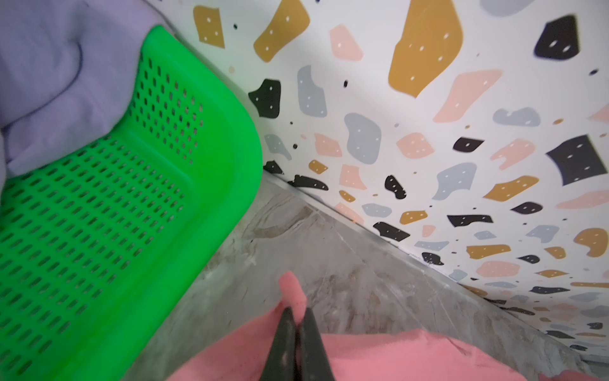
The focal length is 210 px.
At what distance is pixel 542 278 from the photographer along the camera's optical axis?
327 millimetres

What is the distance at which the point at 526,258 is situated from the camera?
0.298 m

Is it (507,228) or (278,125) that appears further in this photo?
(507,228)

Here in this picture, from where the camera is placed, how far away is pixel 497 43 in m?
0.123

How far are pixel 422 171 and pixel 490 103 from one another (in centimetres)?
7.8

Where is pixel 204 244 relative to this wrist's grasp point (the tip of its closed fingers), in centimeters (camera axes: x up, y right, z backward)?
(2.4, -5.8, -3.5)

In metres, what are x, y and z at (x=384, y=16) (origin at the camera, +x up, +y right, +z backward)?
(0.099, 0.049, -0.125)

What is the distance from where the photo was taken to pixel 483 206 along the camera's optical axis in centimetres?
23.8

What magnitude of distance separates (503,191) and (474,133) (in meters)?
0.086

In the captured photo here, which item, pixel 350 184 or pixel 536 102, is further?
pixel 350 184

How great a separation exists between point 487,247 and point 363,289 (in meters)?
0.188

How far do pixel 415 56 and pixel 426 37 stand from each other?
1.1 centimetres

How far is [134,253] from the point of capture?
0.587 ft

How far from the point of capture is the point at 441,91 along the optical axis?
0.151 meters

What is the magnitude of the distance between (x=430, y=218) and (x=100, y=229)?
0.347 metres

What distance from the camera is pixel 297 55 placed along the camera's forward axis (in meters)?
0.154

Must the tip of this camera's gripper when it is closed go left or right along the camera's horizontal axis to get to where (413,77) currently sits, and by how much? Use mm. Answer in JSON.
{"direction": "right", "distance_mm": 79}

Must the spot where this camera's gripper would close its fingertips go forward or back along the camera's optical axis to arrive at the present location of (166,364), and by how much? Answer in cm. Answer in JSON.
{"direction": "forward", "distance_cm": 7.1}

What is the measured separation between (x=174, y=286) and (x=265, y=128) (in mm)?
152

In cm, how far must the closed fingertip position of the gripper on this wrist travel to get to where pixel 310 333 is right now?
2.0

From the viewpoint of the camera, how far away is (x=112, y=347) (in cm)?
10.1

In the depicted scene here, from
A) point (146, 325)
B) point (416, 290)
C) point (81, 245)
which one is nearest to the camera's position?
point (146, 325)

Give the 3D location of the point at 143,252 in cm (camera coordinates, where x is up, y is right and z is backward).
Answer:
(-4.4, -13.4, -18.1)

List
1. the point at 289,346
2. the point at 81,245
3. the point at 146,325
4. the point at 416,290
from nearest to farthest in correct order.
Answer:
the point at 289,346, the point at 146,325, the point at 81,245, the point at 416,290

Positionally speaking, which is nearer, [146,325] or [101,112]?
[146,325]

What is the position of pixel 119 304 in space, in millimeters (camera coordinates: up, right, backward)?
(-76, -139, -163)

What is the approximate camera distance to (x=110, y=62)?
15.7cm
